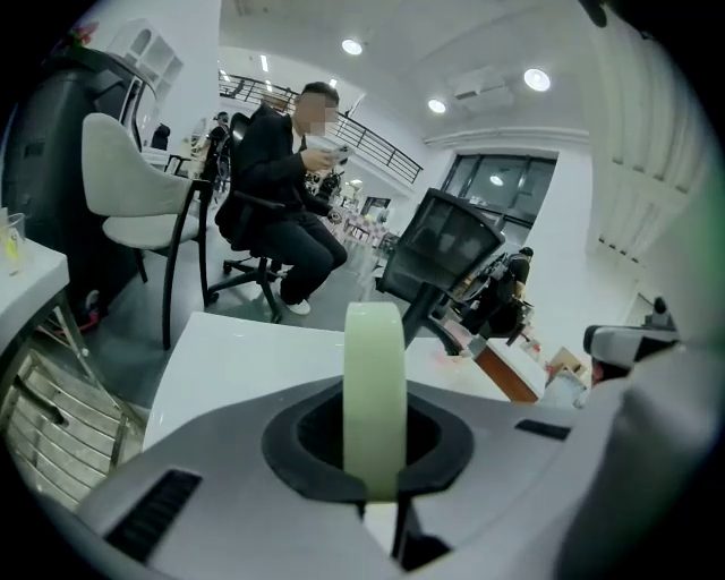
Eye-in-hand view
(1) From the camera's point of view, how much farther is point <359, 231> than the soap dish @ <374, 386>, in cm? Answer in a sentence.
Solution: The distance from the camera to point <359, 231> exceeds that to the soap dish @ <374, 386> by 199.3 cm.
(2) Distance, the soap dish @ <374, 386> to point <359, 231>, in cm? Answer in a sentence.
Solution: The estimated distance from point <359, 231> to the soap dish @ <374, 386> is 213.3 cm.
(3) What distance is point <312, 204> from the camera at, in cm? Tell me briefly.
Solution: Point <312, 204> lies at roughly 102.6 cm from the camera.
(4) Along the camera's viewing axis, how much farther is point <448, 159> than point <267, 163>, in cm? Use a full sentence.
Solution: The depth of point <448, 159> minus the depth of point <267, 163> comes out to 411.3 cm.
